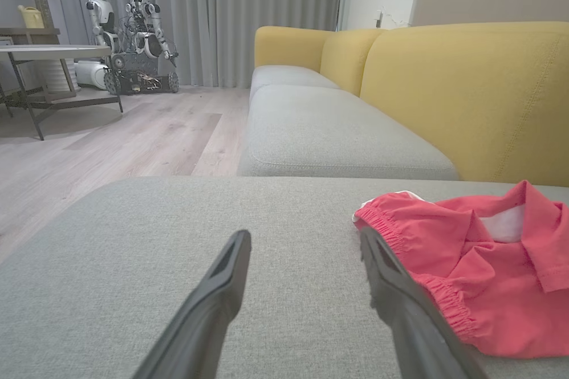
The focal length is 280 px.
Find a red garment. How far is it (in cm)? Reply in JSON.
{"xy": [512, 259], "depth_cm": 24.9}
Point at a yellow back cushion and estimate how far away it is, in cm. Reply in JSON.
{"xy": [512, 92], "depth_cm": 60.8}
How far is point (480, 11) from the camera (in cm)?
111.3
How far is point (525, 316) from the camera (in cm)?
22.9
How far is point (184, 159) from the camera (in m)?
1.445
